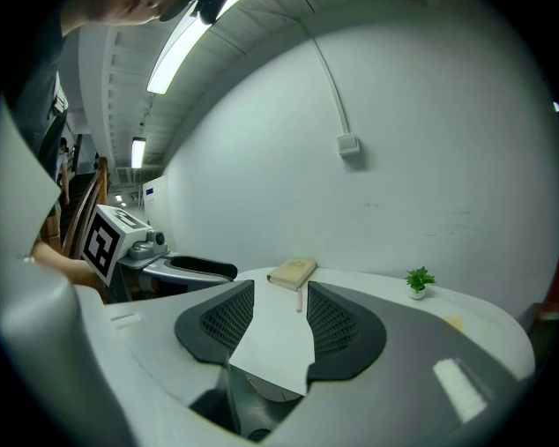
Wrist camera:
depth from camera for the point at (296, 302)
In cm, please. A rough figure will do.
45 cm

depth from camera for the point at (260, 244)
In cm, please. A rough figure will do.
91 cm

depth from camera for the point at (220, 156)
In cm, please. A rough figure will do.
101 cm

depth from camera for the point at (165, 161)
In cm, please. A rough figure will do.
230 cm

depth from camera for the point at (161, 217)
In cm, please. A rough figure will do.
244 cm

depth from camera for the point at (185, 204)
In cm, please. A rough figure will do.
167 cm

